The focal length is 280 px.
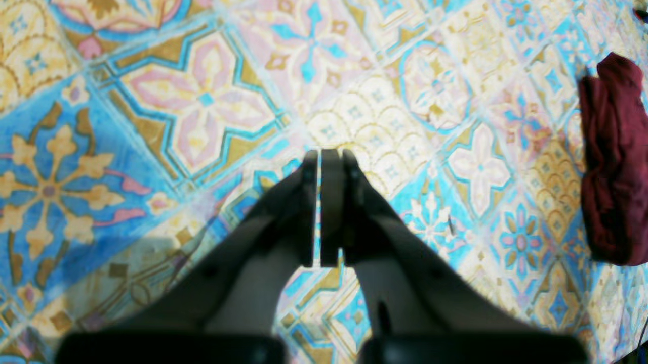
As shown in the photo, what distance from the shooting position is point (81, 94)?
145mm

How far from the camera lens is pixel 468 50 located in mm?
274

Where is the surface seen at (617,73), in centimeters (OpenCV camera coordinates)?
(39.3, -15.2, 36.7)

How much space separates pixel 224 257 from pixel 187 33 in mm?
164

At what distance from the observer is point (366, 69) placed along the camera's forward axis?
0.726ft

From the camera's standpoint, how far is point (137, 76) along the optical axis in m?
0.156

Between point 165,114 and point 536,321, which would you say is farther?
point 536,321

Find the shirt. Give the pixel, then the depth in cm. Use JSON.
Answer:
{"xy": [615, 162], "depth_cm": 33.2}

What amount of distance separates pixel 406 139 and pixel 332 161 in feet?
0.465

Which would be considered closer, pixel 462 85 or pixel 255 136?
pixel 255 136

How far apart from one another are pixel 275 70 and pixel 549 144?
0.322 metres

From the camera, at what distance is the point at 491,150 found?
10.72 inches

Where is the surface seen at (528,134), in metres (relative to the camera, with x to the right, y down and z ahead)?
(0.220, -0.056, 0.302)

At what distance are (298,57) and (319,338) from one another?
0.196 meters

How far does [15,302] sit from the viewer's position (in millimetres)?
125

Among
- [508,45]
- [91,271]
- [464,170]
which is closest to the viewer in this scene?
[91,271]

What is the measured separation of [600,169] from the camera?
0.344 metres

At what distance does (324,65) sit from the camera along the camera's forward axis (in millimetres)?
207
